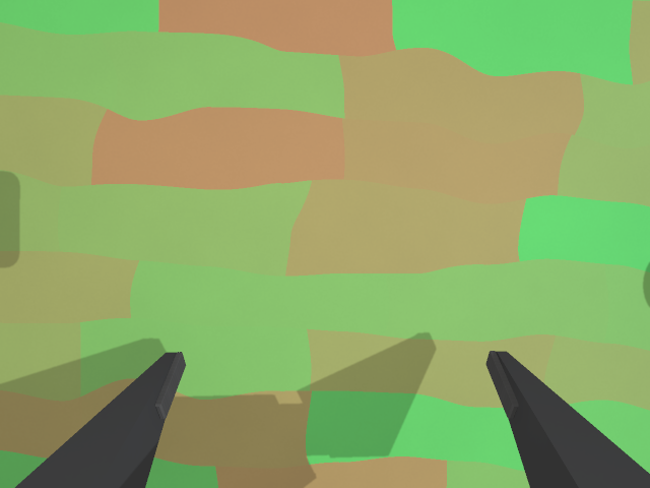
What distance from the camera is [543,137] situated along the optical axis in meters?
0.13

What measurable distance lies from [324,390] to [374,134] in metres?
0.08

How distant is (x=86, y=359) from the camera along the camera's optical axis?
0.427 ft

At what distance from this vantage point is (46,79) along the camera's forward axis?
12.5 cm

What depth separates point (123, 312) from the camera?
0.426ft

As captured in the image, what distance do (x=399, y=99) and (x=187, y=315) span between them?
0.316 feet

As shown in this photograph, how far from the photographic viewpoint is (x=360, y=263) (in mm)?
132

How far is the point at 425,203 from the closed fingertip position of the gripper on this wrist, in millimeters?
56

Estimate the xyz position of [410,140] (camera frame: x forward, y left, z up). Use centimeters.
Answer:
(13.0, -2.7, 3.3)

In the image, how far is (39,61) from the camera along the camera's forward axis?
12.5cm

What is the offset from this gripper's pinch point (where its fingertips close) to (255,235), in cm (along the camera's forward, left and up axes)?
(1.3, 2.5, 3.5)

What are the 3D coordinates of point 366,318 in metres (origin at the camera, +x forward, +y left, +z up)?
(0.133, -0.013, -0.024)

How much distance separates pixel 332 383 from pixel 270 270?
4.2 cm

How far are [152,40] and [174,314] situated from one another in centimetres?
8.5

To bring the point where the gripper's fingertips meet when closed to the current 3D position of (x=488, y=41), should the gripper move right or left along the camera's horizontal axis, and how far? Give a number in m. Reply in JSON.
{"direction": "right", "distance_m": 0.049}

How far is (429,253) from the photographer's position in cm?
13.2

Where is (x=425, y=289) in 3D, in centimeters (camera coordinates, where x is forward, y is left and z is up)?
(13.3, -3.3, -1.5)

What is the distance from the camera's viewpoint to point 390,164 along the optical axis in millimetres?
130

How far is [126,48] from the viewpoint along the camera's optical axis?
12.5cm

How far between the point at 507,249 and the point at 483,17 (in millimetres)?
74

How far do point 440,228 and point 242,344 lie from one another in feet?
0.24
